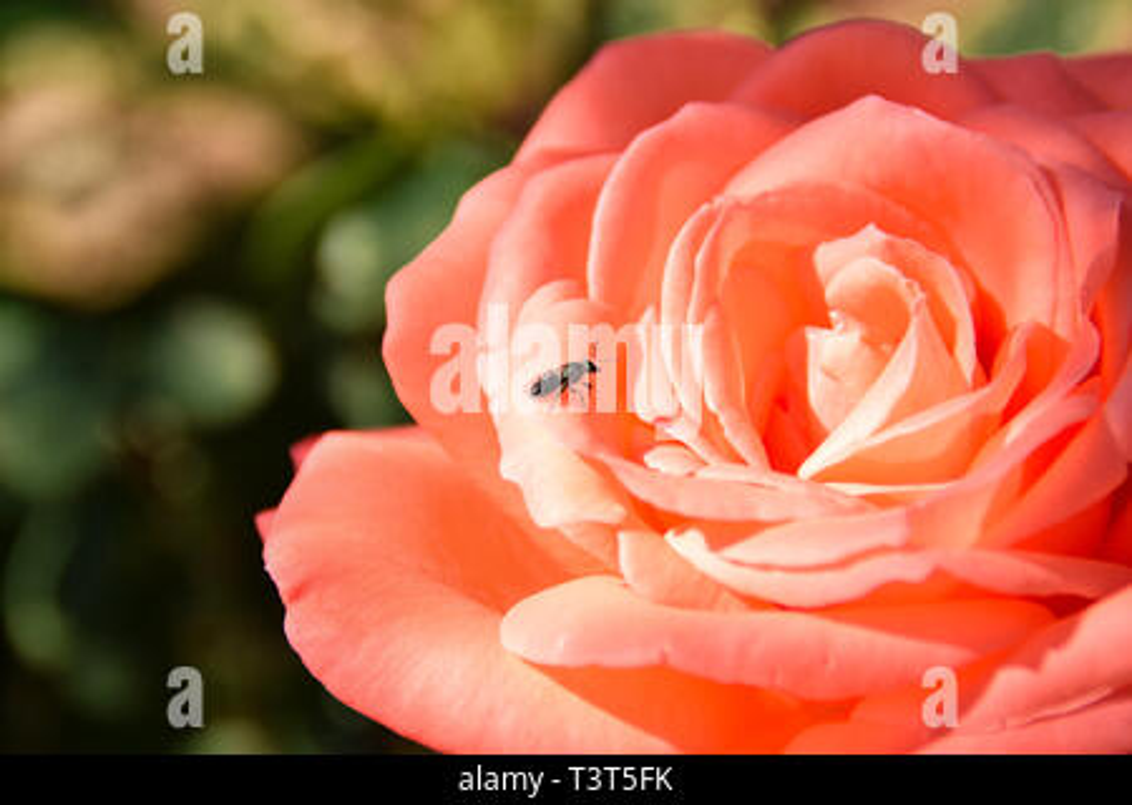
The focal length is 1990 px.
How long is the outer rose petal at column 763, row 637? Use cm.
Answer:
4.7
